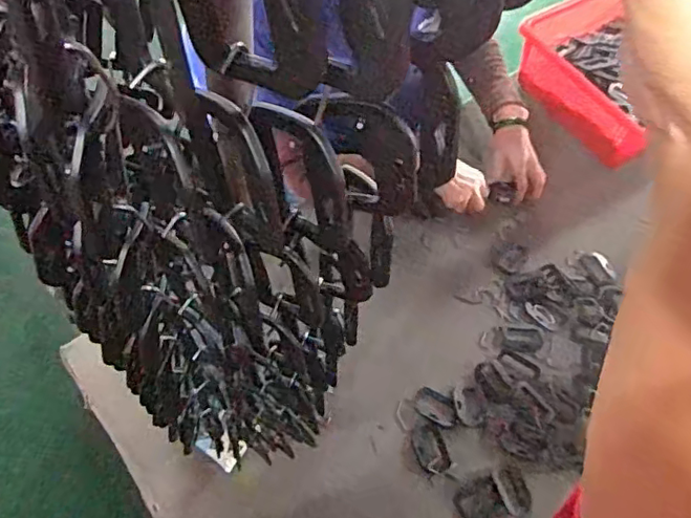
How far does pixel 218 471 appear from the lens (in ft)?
2.522

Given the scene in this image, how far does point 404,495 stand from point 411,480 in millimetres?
21

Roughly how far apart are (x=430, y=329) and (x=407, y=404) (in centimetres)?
11.2

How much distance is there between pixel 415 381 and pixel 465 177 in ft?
1.051

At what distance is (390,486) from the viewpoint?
0.797 metres

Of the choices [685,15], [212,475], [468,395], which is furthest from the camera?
[468,395]

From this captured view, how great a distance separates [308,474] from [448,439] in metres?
0.194

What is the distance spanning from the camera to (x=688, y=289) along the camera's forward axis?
16.0 cm

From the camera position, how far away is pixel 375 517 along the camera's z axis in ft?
2.544

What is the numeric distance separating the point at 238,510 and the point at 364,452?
0.180 meters

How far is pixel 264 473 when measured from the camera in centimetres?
77.5

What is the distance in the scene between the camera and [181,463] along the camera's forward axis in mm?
772

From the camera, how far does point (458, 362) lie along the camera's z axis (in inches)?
34.36

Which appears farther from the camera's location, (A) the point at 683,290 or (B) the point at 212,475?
(B) the point at 212,475

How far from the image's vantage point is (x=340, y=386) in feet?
2.778

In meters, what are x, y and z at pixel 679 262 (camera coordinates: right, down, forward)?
(0.083, 0.001, 0.158)

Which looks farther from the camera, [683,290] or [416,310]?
[416,310]

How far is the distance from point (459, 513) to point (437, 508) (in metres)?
0.027

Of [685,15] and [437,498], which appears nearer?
[685,15]

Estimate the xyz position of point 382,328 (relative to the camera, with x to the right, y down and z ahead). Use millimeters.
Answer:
(53, 101, 885)

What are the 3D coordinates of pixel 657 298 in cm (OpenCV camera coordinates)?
(8.4, 1.1, 17.0)

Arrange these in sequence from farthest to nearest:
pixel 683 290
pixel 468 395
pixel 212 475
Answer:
pixel 468 395 → pixel 212 475 → pixel 683 290

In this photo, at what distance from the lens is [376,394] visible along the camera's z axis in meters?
0.855
